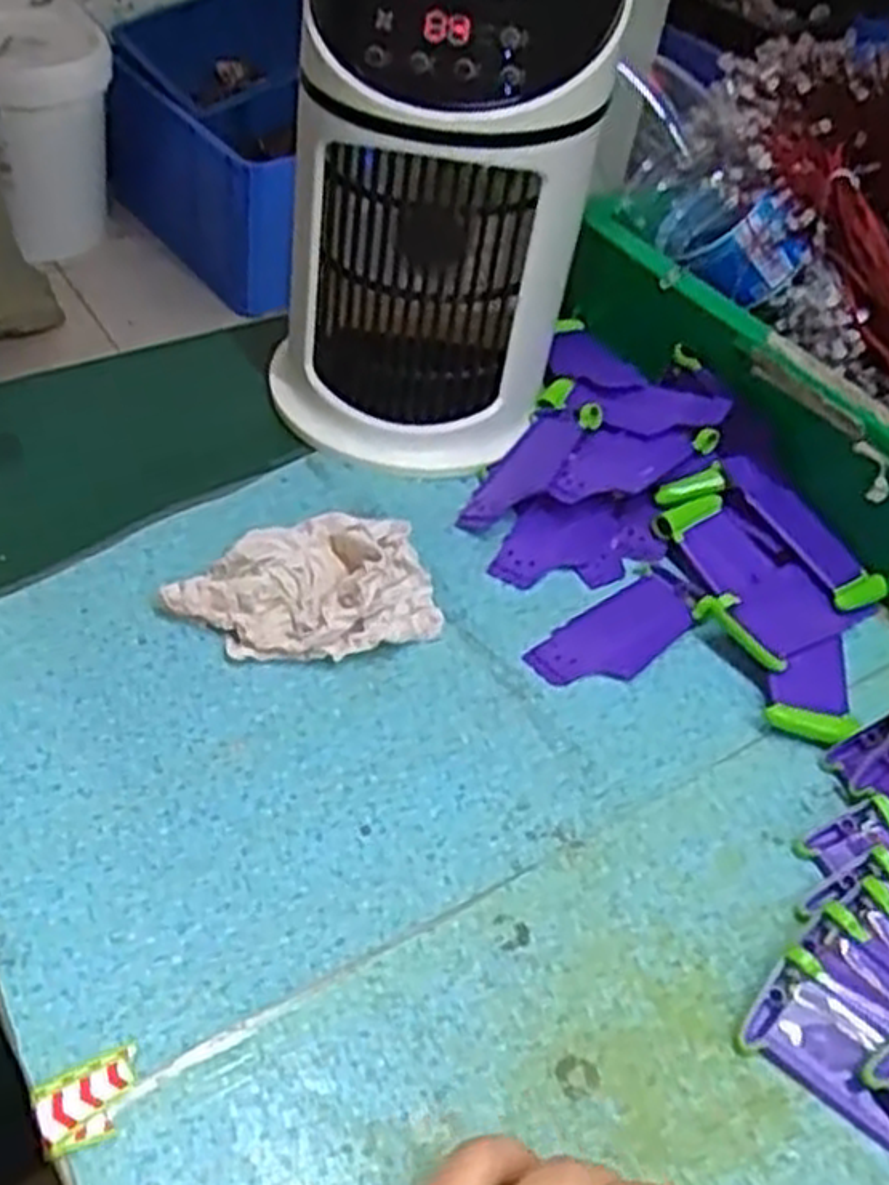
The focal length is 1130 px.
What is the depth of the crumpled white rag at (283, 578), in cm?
48.2
